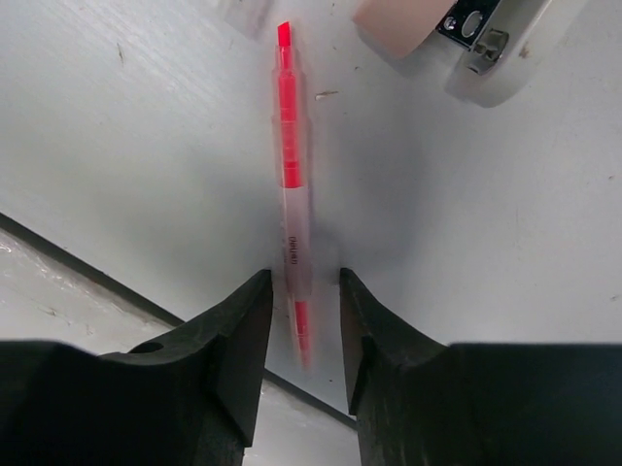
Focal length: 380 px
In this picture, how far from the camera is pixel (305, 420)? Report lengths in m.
The depth is 0.198 meters.
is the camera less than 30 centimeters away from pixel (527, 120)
yes
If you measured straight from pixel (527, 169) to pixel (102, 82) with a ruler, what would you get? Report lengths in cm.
~13.4 centimeters
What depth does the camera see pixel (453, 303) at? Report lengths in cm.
The camera is 15.7 centimeters from pixel (453, 303).
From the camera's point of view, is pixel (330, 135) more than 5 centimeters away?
yes
